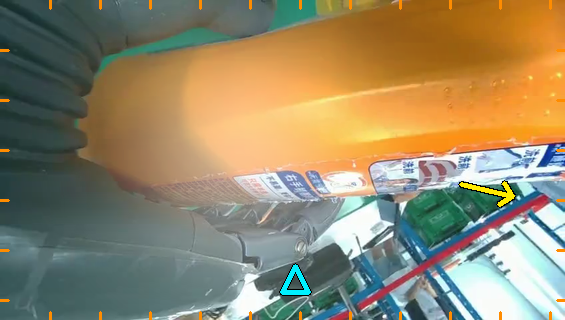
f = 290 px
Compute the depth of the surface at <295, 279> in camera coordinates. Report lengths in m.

0.83 m

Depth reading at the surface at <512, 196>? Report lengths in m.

2.47 m

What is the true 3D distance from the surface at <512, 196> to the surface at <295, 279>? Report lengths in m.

2.55 m

